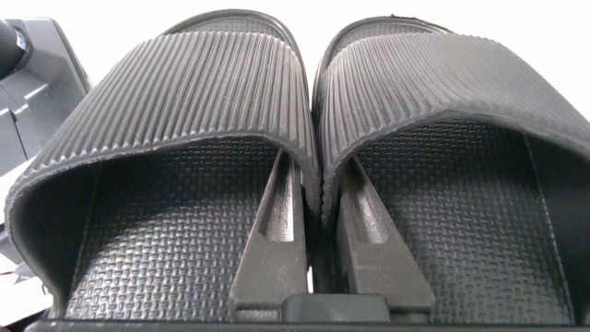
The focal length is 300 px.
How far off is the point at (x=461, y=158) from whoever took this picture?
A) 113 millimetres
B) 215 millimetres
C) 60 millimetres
A)
